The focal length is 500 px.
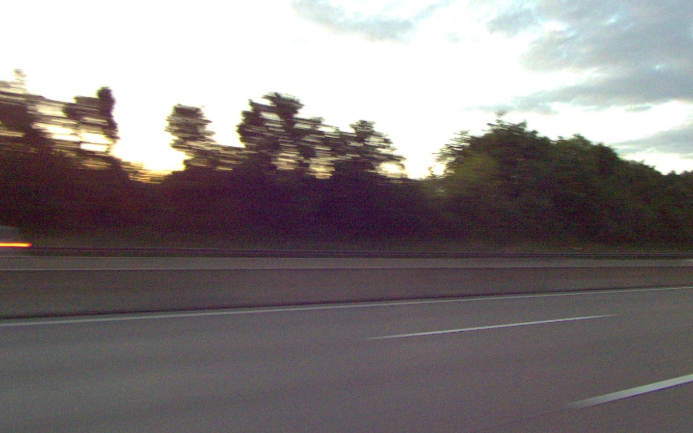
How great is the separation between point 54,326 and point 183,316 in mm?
2185

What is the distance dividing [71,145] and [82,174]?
19.4 ft

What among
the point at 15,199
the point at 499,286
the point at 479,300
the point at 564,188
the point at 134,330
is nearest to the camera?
the point at 134,330

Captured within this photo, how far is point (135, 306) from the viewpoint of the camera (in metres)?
9.73

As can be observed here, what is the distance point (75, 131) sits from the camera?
3555 centimetres

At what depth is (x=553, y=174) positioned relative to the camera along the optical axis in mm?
61131

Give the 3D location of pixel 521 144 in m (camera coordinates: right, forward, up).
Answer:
(21.69, 63.83, 8.57)

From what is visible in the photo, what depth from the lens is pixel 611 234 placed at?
66.9 m

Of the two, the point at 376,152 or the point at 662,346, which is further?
the point at 376,152

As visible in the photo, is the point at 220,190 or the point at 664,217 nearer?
the point at 220,190

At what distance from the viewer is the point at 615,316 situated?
11.2 m

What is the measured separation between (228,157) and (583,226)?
45.6 m

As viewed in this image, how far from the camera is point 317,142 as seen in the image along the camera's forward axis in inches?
1675

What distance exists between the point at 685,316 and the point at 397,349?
819 cm

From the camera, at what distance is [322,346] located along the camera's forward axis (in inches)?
280

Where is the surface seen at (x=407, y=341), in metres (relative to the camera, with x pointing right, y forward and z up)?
(0.93, 7.62, -1.84)

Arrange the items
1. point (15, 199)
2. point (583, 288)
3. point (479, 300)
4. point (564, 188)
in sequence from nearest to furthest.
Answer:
point (479, 300) → point (583, 288) → point (15, 199) → point (564, 188)

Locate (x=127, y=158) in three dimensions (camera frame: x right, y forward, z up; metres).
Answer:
(-15.79, 35.99, 4.03)

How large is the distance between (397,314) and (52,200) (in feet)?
93.0

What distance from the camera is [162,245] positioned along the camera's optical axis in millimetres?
33289

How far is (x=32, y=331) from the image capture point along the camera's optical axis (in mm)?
7490

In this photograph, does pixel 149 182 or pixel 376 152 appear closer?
pixel 149 182

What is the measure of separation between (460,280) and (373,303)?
3682 millimetres
